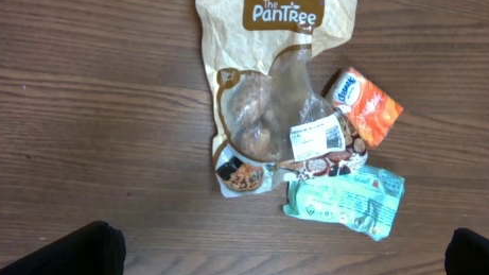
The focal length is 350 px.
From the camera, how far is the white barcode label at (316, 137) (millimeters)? 308
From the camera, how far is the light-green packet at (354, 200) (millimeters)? 344
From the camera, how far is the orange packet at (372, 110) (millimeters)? 351
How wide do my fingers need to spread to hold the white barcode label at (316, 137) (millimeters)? 31
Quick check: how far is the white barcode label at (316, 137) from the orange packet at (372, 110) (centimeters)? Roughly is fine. 8
